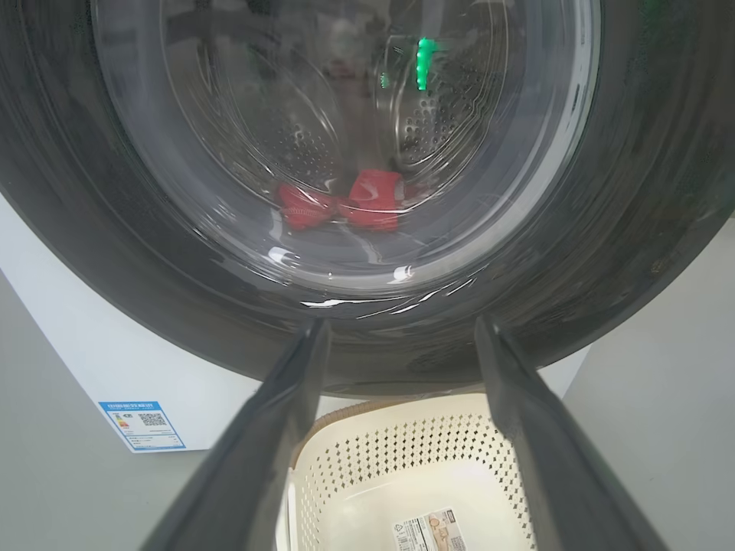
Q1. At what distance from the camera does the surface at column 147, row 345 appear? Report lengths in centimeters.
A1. About 38.7 cm.

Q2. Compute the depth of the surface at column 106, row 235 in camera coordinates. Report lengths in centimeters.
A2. About 28.2 cm.

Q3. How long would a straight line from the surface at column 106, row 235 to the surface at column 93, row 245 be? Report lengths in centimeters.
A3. About 1.2 cm.

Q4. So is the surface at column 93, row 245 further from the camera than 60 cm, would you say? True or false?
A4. False.

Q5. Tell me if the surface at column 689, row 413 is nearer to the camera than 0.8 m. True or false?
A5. True.

